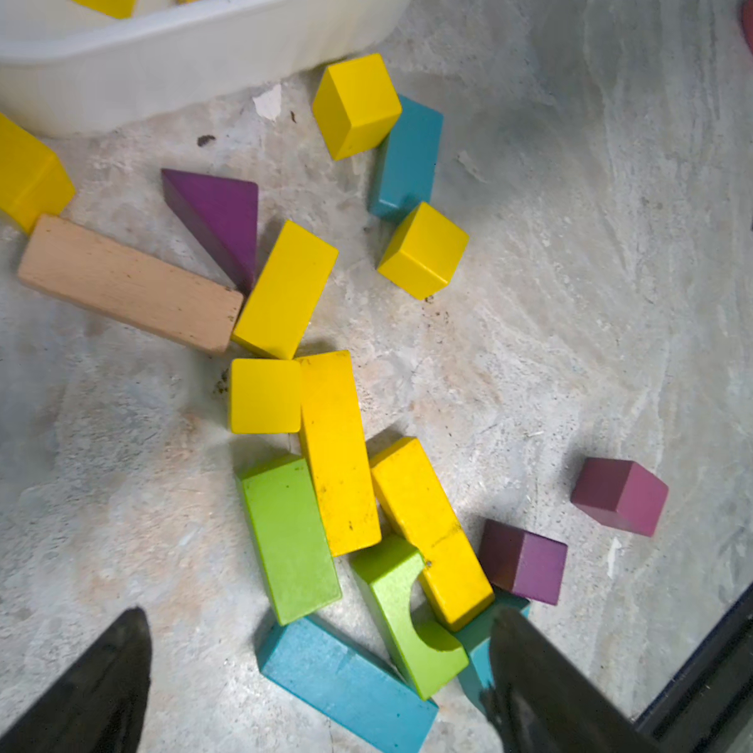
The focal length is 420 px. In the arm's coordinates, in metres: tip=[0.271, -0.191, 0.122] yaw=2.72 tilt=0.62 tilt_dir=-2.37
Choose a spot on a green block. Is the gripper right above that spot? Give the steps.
Green block: pixel (288, 541)
Where the gripper would land: (269, 533)
Error right in the picture ~ 0.008 m
Error up in the picture ~ -0.004 m
Picture right, in the arm's axes = (cos(yaw), sin(yaw)) = (cos(2.72), sin(2.72)) = (-0.912, 0.409)
Picture up, in the arm's axes = (-sin(yaw), cos(yaw)) = (-0.409, -0.912)
Move = error right * picture right + error up * picture up = 0.008 * (-0.912, 0.409) + (-0.004) * (-0.409, -0.912) = (-0.006, 0.007) m
New position = tip + move = (0.271, -0.191) + (-0.006, 0.007) = (0.265, -0.184) m
Length of the move = sqrt((-0.006)**2 + 0.007**2) = 0.009 m
Lined up (within 0.02 m)? 0.009 < 0.02, so yes
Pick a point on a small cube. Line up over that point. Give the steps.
Small cube: pixel (263, 395)
Where the gripper would land: (269, 533)
Error right in the picture ~ -0.004 m
Error up in the picture ~ 0.054 m
Picture right, in the arm's axes = (cos(yaw), sin(yaw)) = (cos(2.72), sin(2.72)) = (-0.912, 0.409)
Picture up, in the arm's axes = (-sin(yaw), cos(yaw)) = (-0.409, -0.912)
Move = error right * picture right + error up * picture up = -0.004 * (-0.912, 0.409) + 0.054 * (-0.409, -0.912) = (-0.018, -0.051) m
New position = tip + move = (0.271, -0.191) + (-0.018, -0.051) = (0.253, -0.242) m
Length of the move = sqrt((-0.018)**2 + (-0.051)**2) = 0.054 m
Lined up to begin with (within 0.02 m)? 0.054 >= 0.02, so no
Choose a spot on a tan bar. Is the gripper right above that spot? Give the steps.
Tan bar: pixel (128, 284)
Where the gripper would land: (269, 533)
Error right in the picture ~ -0.060 m
Error up in the picture ~ 0.100 m
Picture right, in the arm's axes = (cos(yaw), sin(yaw)) = (cos(2.72), sin(2.72)) = (-0.912, 0.409)
Picture up, in the arm's axes = (-sin(yaw), cos(yaw)) = (-0.409, -0.912)
Move = error right * picture right + error up * picture up = -0.060 * (-0.912, 0.409) + 0.100 * (-0.409, -0.912) = (0.014, -0.116) m
New position = tip + move = (0.271, -0.191) + (0.014, -0.116) = (0.285, -0.307) m
Length of the move = sqrt(0.014**2 + (-0.116)**2) = 0.117 m
Lined up (within 0.02 m)? 0.117 >= 0.02, so no
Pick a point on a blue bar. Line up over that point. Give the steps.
Blue bar: pixel (405, 160)
Where the gripper would land: (269, 533)
Error right in the picture ~ 0.073 m
Error up in the picture ~ 0.173 m
Picture right, in the arm's axes = (cos(yaw), sin(yaw)) = (cos(2.72), sin(2.72)) = (-0.912, 0.409)
Picture up, in the arm's axes = (-sin(yaw), cos(yaw)) = (-0.409, -0.912)
Move = error right * picture right + error up * picture up = 0.073 * (-0.912, 0.409) + 0.173 * (-0.409, -0.912) = (-0.137, -0.128) m
New position = tip + move = (0.271, -0.191) + (-0.137, -0.128) = (0.134, -0.319) m
Length of the move = sqrt((-0.137)**2 + (-0.128)**2) = 0.187 m
Lined up to begin with (within 0.02 m)? 0.187 >= 0.02, so no
